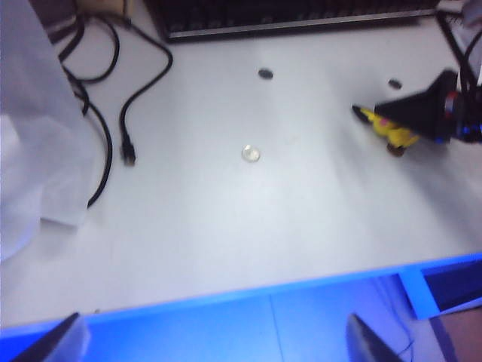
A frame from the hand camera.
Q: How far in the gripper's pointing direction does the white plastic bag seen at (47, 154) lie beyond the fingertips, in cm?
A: Looks like 18.5 cm.
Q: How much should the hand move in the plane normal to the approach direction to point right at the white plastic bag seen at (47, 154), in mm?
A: The in-plane displacement from the gripper axis to the white plastic bag seen at (47, 154) amounts to 152 mm to the left and 35 mm down.
